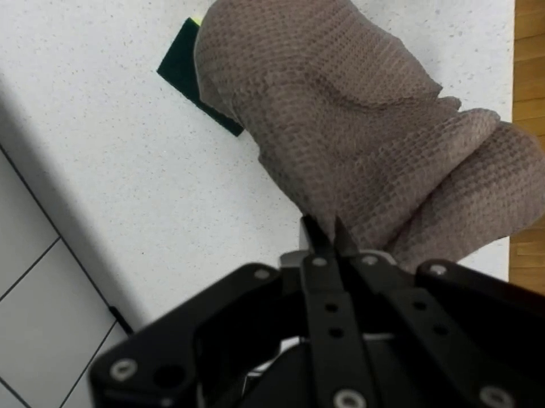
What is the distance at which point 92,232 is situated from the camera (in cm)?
63.1

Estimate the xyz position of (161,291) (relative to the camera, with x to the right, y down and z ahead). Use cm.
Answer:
(-18.5, 14.6, 67.9)

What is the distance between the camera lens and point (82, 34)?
439 mm

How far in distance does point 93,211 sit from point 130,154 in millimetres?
135

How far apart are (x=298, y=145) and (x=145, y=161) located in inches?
15.93

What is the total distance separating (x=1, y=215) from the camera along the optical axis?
22.09 inches

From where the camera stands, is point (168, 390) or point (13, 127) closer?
point (168, 390)

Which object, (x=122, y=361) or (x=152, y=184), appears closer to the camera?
(x=122, y=361)

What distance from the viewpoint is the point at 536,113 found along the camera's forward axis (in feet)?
4.03

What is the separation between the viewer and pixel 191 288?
657 mm

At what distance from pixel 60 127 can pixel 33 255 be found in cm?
21.2

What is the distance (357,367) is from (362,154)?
4.87 inches

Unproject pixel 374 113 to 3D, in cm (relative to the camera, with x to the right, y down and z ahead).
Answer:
(4.6, -4.1, 18.8)

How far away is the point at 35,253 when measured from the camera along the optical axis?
60.9 cm

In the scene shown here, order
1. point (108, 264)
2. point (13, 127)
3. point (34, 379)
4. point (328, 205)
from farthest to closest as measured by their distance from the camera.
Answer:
point (108, 264) > point (34, 379) > point (13, 127) > point (328, 205)

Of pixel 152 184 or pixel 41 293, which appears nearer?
pixel 152 184

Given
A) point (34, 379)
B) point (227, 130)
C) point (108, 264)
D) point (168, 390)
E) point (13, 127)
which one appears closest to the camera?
point (168, 390)

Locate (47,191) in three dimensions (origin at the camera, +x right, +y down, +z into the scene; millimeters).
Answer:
(-335, -19, 598)

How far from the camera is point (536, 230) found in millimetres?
1452

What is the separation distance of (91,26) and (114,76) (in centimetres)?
5.5

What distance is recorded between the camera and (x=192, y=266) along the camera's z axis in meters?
0.62

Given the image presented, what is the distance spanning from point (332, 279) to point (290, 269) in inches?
0.71

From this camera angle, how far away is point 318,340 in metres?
0.09
